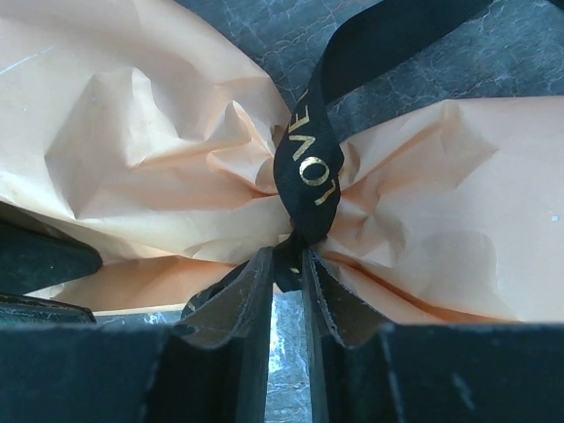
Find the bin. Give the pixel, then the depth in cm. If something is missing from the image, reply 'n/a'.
n/a

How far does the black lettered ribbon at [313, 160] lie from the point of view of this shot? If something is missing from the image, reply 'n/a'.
13.0 centimeters

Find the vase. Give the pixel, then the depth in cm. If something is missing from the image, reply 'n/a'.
n/a

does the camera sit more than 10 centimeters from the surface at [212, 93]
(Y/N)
Y

